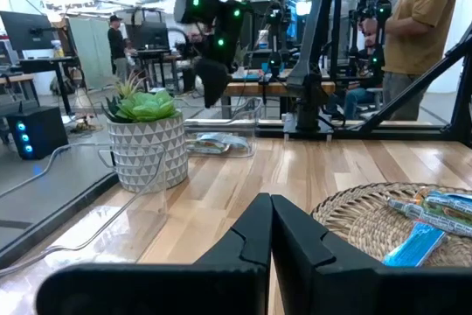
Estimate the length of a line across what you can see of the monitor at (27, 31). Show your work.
Actual size ≈ 61.6 cm
Opposite edges: (6, 31), (54, 31)
Size in pixels = 54 - 6 = 48 px
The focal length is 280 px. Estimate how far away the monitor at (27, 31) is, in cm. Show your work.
Depth = focal length · actual size / size in pixels = 280 · 61.6 / 48 = 359.3 cm
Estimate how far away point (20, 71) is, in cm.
355.8
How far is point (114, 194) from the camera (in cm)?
49.9
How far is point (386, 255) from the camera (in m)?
0.328
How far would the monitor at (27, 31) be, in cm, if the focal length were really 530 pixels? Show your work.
Depth = focal length · actual size / size in pixels = 530 · 61.6 / 48 = 680.2 cm
